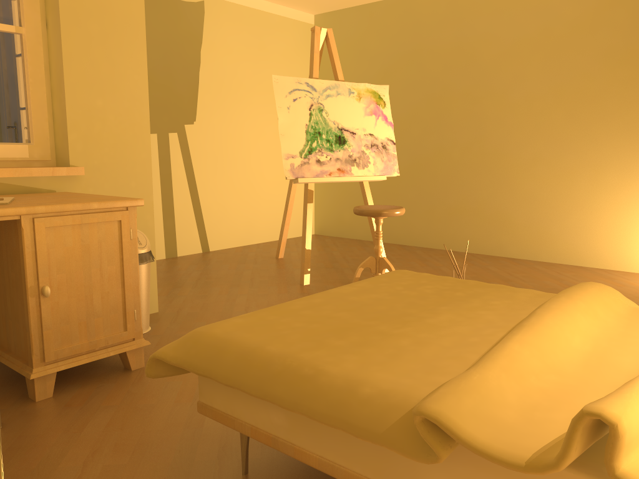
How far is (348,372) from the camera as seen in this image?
3.98 ft

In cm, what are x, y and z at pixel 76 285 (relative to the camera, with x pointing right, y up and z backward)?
(-92, -17, -210)

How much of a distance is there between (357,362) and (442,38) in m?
4.47

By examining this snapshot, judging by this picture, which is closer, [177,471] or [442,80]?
[177,471]

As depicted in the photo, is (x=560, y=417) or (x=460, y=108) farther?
(x=460, y=108)

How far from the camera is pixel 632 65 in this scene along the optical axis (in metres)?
4.12

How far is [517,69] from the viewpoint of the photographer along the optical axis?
4.67 metres

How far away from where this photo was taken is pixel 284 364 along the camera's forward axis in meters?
1.28

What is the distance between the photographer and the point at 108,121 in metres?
2.86

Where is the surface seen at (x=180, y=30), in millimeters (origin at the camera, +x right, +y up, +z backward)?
(-1190, 1794, -4741)

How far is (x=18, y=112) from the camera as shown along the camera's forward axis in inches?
105

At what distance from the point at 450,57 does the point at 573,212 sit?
5.81 feet

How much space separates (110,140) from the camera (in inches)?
113

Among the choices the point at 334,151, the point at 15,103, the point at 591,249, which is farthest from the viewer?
the point at 591,249

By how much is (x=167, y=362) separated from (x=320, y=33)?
319cm

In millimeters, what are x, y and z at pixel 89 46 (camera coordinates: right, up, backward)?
(-1138, 956, -2740)

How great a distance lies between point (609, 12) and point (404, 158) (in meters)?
2.09

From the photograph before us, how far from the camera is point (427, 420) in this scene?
98cm

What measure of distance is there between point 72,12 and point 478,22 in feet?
11.4

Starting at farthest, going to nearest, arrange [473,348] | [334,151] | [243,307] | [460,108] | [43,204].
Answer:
[460,108] > [334,151] > [243,307] > [43,204] > [473,348]

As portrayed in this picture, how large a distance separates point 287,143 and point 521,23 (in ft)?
7.75

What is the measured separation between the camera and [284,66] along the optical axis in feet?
18.8

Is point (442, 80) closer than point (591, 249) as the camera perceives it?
No
